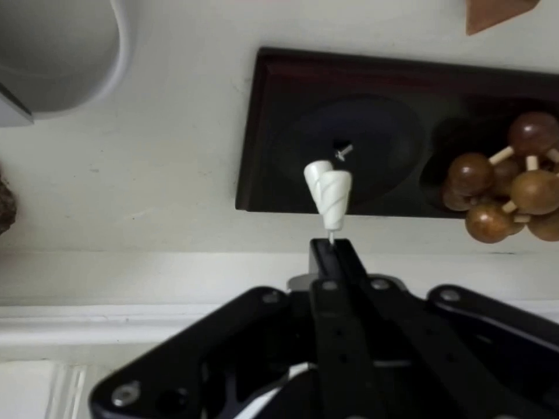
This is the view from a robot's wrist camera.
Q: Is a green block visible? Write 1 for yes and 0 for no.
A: 0
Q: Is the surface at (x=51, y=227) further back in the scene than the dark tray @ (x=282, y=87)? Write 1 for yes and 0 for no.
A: 1
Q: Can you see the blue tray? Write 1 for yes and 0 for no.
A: 0
